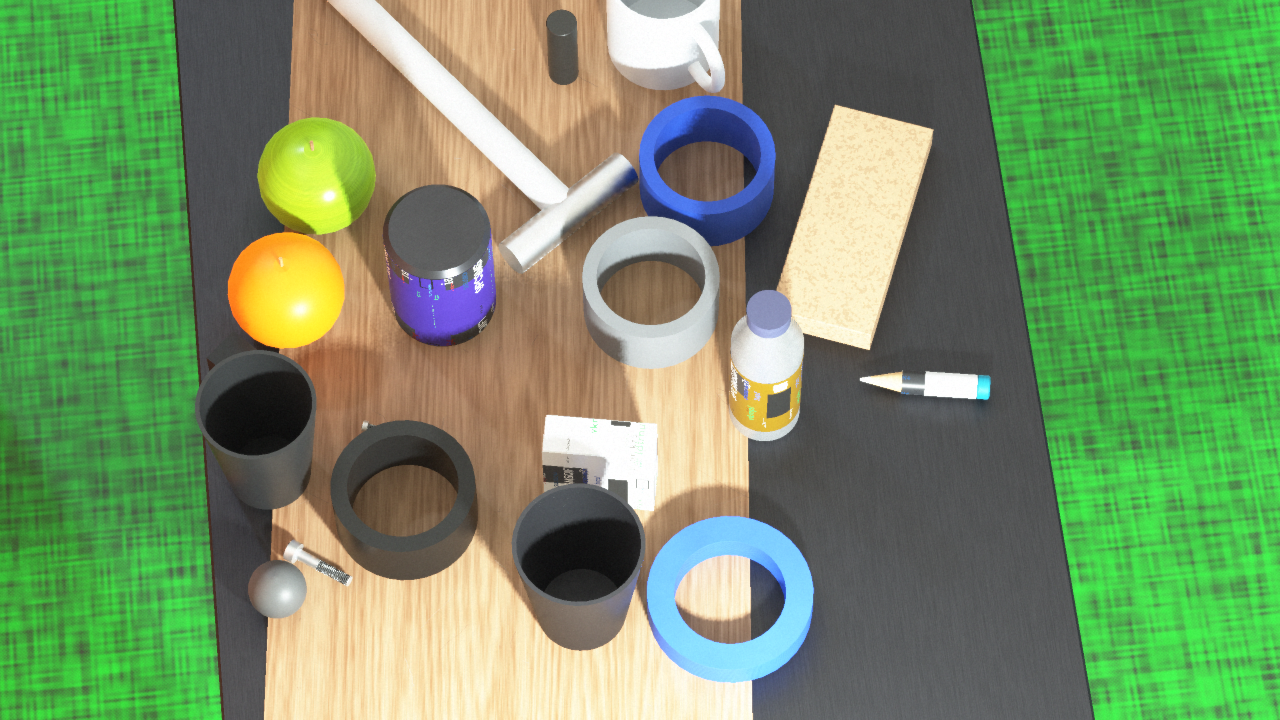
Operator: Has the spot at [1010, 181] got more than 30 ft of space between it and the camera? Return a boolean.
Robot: False
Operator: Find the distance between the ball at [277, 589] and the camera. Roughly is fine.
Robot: 9 ft
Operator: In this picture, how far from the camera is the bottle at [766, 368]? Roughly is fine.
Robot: 9 ft
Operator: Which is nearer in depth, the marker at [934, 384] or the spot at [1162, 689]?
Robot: The marker at [934, 384]
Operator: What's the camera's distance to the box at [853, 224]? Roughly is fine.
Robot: 9 ft
